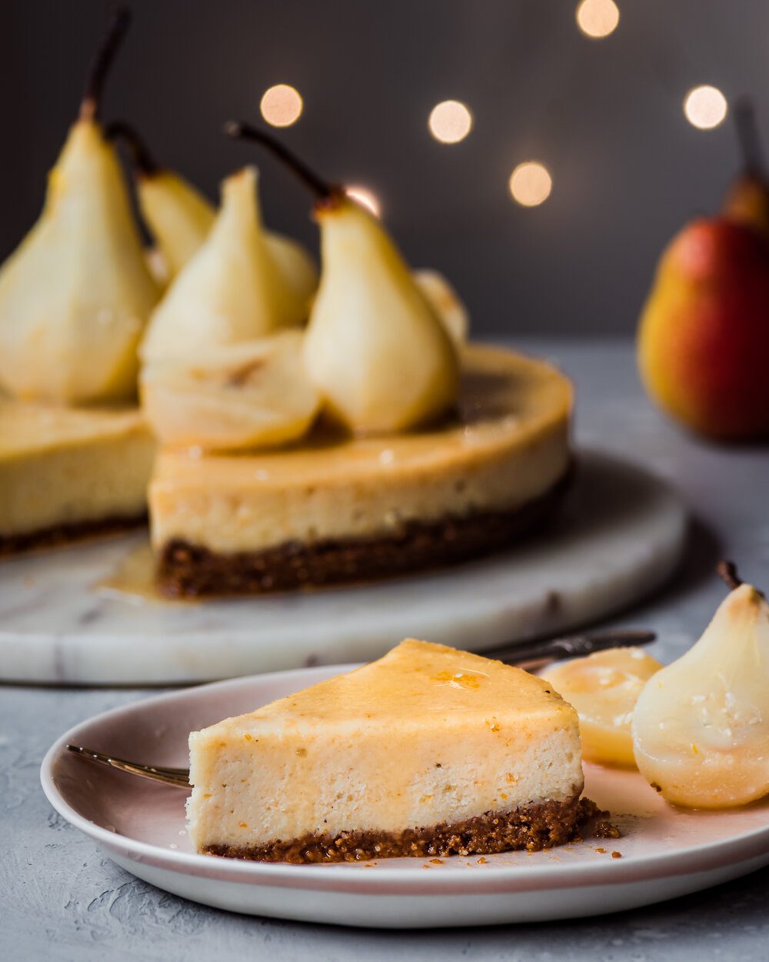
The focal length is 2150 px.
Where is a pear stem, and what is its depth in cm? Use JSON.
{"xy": [103, 62], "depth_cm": 79.3}
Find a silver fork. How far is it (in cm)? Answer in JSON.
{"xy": [504, 653], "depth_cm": 63.9}
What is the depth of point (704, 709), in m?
0.536
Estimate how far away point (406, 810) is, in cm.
52.8
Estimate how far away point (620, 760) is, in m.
0.554
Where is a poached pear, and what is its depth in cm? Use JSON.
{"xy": [370, 319], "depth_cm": 72.2}
